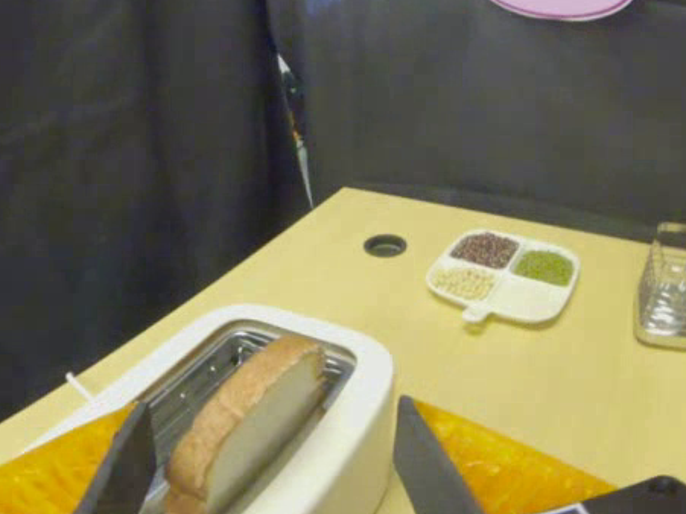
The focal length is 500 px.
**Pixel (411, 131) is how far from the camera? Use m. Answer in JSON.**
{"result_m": 0.820}

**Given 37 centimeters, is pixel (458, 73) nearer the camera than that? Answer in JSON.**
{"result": false}

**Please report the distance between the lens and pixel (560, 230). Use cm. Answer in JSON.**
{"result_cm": 66.0}

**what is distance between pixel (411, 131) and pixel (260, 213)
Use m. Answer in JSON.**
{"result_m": 0.327}

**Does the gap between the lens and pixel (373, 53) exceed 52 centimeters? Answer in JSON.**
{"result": true}

